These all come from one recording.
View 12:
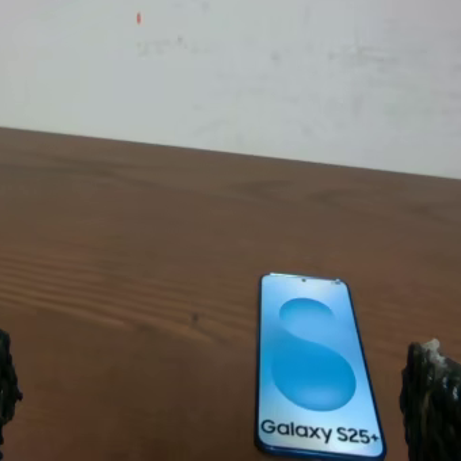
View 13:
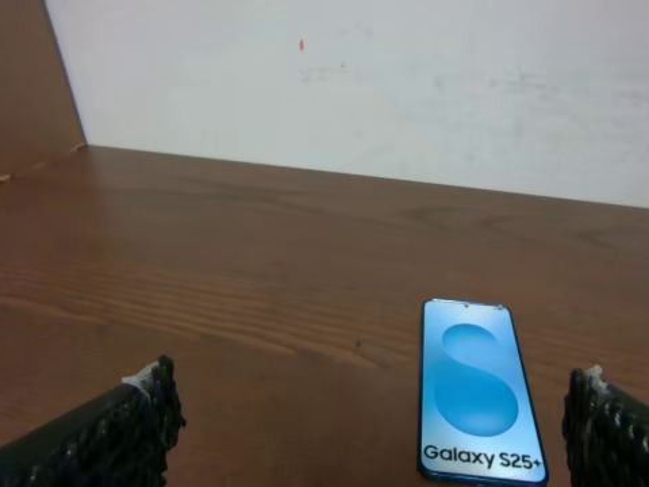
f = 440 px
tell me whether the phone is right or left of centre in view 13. right
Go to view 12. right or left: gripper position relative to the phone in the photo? left
